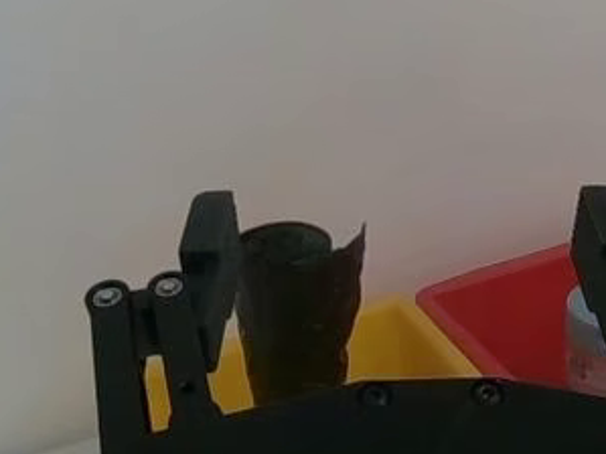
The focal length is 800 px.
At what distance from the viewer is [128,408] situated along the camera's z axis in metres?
0.137

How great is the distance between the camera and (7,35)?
0.433 metres

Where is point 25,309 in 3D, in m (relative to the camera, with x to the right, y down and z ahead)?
(-0.159, 0.046, 0.494)

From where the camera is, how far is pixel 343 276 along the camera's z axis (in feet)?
1.158

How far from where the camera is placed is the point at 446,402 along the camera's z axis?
0.113 m

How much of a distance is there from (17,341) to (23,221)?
0.245 feet

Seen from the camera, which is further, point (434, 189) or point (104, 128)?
point (434, 189)

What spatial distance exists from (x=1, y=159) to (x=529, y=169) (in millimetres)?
349

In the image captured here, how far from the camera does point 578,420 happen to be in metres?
0.108

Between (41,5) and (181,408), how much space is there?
1.157ft

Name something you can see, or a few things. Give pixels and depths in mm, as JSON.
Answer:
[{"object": "yellow bin", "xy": [404, 345], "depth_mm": 479}]

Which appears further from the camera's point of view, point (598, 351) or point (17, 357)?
point (17, 357)

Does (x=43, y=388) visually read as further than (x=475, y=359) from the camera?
Yes

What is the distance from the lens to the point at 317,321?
353 mm

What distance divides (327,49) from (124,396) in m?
0.379

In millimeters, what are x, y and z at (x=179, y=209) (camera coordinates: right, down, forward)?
(-73, -11, 499)

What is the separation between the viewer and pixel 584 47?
0.549 meters

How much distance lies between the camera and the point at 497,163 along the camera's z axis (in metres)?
0.560
